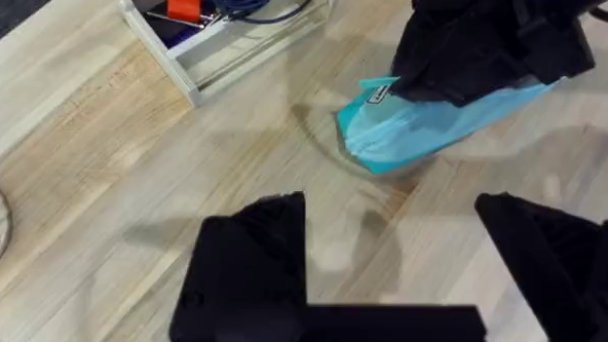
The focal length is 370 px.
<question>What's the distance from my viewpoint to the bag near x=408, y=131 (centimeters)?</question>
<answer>33 cm</answer>
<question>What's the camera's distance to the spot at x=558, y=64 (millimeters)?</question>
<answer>208 mm</answer>
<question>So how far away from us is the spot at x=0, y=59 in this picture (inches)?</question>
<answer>14 in</answer>
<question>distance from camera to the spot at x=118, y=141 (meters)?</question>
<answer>0.36 m</answer>
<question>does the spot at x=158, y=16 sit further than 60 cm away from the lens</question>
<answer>No</answer>
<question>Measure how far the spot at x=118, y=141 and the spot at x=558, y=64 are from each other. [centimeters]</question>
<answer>35 cm</answer>
